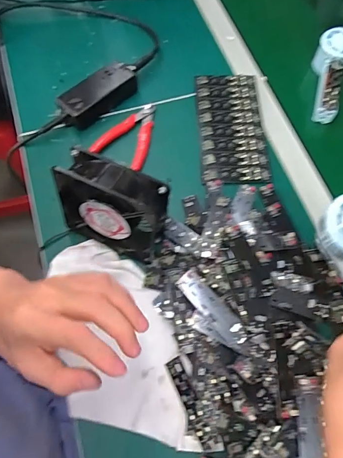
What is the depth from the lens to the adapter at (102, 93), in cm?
54.5
